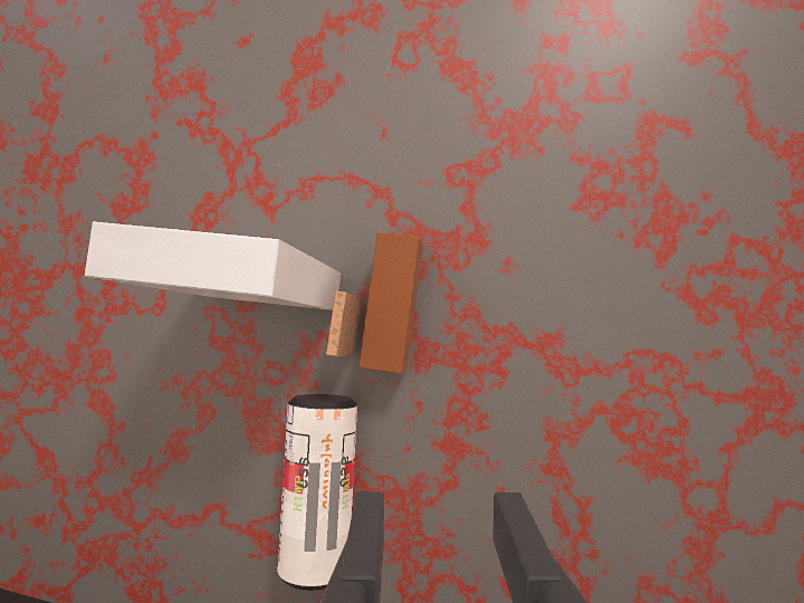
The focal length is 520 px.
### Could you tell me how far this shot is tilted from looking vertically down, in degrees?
7°

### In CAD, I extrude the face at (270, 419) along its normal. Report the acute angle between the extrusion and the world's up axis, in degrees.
0°

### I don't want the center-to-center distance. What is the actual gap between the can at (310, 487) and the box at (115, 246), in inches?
2.7 in

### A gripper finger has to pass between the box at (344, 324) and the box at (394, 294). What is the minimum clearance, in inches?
0.5 in

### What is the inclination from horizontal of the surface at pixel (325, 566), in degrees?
33°

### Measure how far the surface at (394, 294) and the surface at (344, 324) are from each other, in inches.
1.7 in

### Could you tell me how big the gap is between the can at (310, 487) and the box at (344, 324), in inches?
1.3 in

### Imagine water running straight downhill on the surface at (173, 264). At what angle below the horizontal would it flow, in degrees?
0°

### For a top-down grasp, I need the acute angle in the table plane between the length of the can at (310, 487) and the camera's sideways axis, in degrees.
87°

